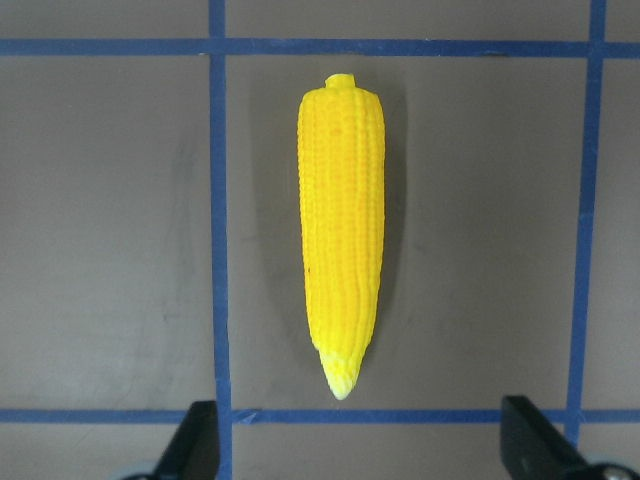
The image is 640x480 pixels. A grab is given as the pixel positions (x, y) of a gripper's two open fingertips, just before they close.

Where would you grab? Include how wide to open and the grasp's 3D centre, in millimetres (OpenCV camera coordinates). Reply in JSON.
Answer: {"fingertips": [[285, 240], [397, 238]], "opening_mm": 68, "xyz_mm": [12, -1, 285]}

